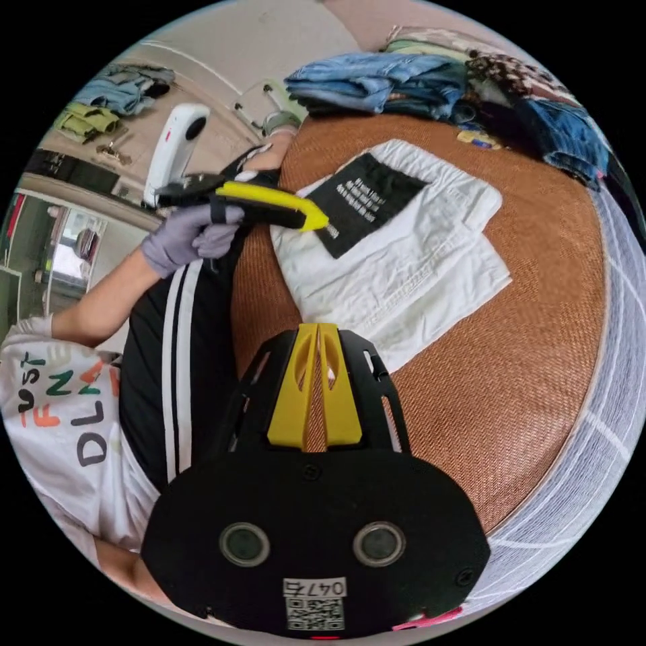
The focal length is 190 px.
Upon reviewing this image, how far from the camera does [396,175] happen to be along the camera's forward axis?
164mm

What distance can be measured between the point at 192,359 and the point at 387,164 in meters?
0.339

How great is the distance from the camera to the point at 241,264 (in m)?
0.309

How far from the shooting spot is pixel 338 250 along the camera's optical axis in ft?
0.643

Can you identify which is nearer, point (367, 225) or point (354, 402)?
point (354, 402)

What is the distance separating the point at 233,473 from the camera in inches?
1.64

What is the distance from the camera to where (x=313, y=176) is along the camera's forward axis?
0.261m

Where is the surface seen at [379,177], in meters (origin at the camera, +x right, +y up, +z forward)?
(0.064, 0.175, 0.176)

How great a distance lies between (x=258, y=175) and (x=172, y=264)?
0.751 feet

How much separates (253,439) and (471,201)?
9.12 inches

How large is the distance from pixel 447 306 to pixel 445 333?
0.027 meters

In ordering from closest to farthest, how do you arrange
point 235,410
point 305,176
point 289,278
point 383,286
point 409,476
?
point 409,476
point 235,410
point 383,286
point 289,278
point 305,176

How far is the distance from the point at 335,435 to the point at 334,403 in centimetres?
1.3

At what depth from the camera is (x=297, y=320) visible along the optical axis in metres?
0.242

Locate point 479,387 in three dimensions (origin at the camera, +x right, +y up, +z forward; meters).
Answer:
(0.147, -0.058, 0.139)

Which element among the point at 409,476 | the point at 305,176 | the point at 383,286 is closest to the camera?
the point at 409,476

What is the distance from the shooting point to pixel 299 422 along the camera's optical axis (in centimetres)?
6.4

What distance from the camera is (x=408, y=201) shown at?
0.159 metres

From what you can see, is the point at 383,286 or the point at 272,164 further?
the point at 272,164

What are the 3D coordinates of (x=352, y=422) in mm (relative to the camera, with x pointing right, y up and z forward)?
(10, -35, 64)

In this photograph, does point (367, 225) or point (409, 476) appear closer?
point (409, 476)

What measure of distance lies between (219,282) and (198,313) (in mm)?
71

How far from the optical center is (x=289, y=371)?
0.274ft
